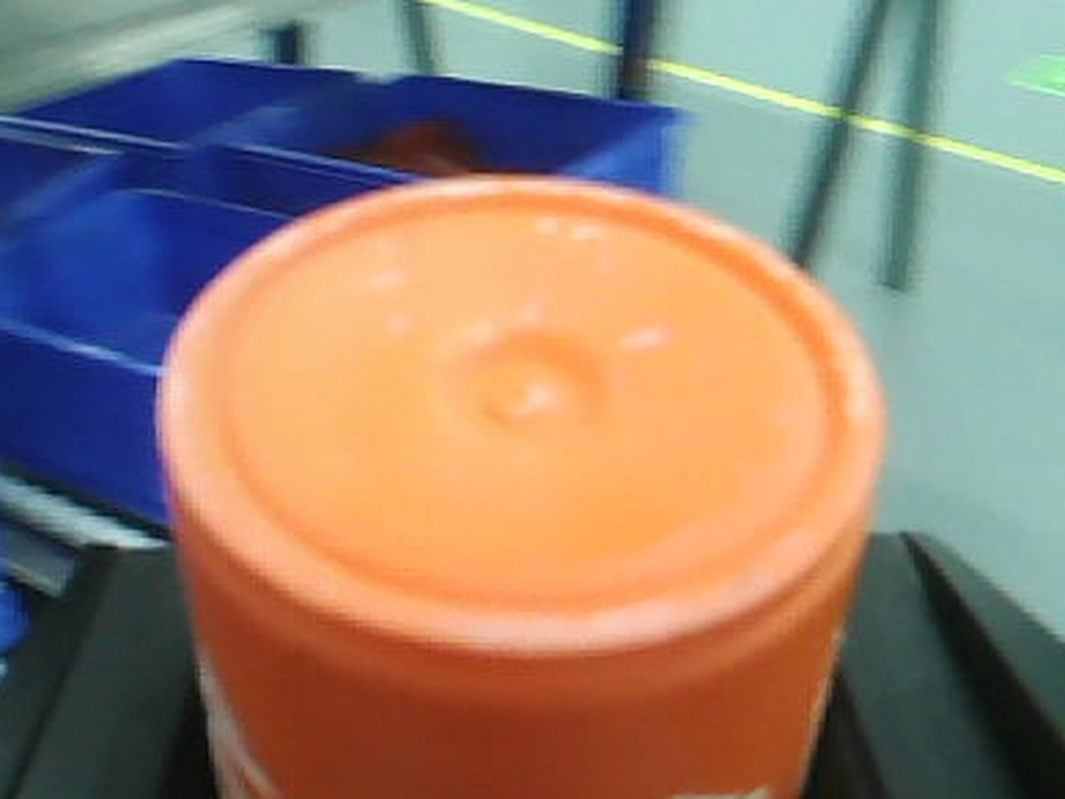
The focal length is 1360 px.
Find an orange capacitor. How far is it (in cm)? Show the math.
Location: (520, 556)
Edge pixels: (182, 569), (857, 569)
Span in pixels = 857 - 182 = 675 px
Physical span: about 4.1 cm
Depth = focal length * physical span / span in pixels = 1360 * 4.1 / 675 = 8.3 cm
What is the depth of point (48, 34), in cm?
83.5
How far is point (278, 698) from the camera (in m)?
0.080
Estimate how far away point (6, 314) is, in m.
1.536
